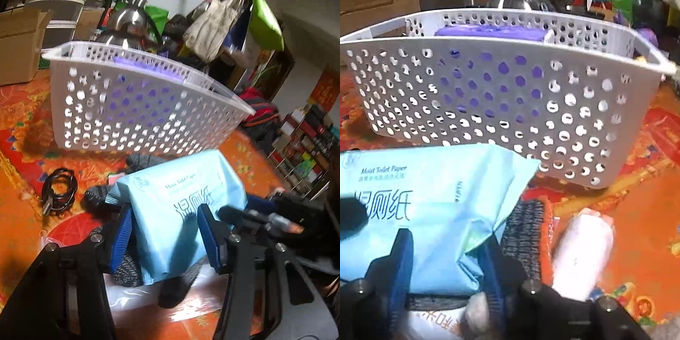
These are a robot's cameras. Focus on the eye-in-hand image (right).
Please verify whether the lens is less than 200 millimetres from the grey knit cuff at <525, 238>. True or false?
True.

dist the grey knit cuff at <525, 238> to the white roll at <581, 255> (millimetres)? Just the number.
41

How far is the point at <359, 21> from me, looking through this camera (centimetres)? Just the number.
42.0

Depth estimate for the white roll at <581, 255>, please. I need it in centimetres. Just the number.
14.8

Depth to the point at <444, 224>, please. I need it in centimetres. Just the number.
12.0

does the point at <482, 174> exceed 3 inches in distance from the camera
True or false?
True.

